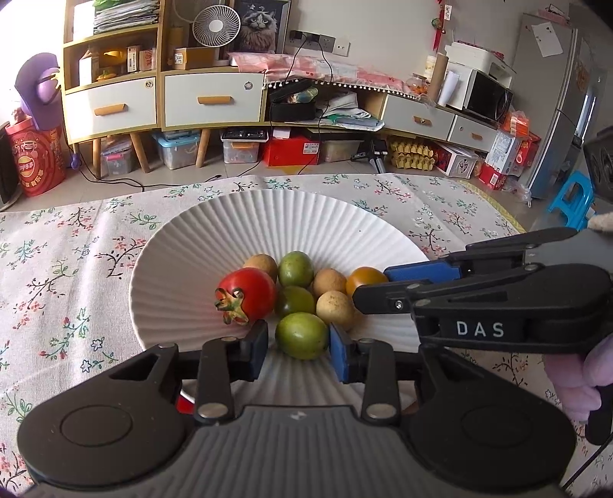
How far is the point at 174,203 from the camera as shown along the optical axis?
288 mm

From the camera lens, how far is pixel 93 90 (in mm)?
661

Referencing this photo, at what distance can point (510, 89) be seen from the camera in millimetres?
1117

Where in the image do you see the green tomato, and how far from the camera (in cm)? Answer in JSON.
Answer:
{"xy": [302, 334], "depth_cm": 15.4}

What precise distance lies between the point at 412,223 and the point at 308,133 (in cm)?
91.7

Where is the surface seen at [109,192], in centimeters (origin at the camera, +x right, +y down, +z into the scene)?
(-69.4, -25.8, 86.8)

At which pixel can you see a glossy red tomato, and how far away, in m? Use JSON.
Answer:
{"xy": [251, 293], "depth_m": 0.162}

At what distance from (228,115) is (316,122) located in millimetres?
349

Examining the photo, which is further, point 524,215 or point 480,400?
point 524,215

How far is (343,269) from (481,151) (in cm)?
181.9

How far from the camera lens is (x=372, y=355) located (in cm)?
9.1

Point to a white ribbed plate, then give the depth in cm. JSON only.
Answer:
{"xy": [268, 218], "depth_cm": 24.3}

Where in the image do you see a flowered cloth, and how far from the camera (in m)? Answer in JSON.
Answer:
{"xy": [69, 268], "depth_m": 0.197}

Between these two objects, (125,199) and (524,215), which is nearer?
(125,199)

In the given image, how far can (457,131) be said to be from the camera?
1.28m

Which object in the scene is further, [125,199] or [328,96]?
[328,96]

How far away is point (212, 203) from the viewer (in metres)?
0.23

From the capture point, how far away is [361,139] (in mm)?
1213

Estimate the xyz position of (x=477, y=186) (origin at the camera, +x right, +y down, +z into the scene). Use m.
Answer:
(1.118, -0.470, 1.469)

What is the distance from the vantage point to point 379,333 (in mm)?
177

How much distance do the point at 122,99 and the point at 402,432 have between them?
1.12m
